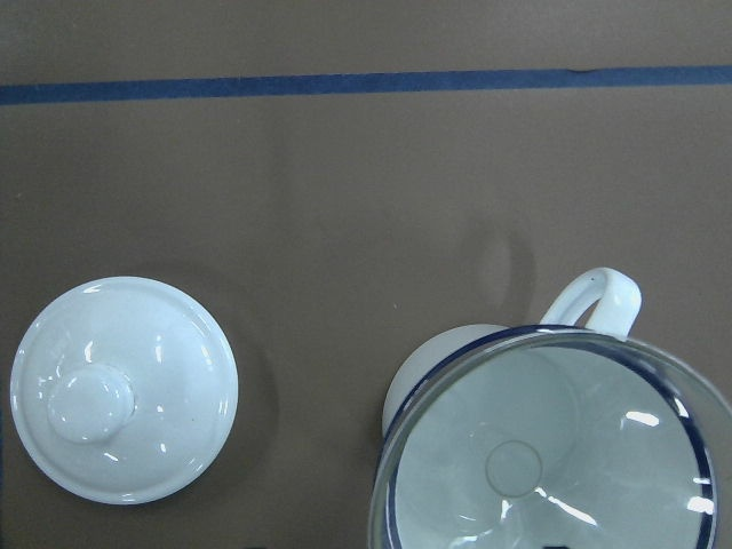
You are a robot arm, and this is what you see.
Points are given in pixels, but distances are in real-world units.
A straight line from point 29,304 to point 138,181 would be eight centimetres long.
Point 137,516 sits twenty-seven centimetres from the camera.
Looking through the camera, point 138,181 is about twenty-seven centimetres away.
Point 23,272 has a depth from the camera of twenty-seven centimetres.
Point 29,304 has a depth from the camera of twenty-seven centimetres.
Point 549,212 lies at a distance from point 193,532 of about twenty-four centimetres.
Between point 644,28 and point 137,516, the distance is thirty-six centimetres.
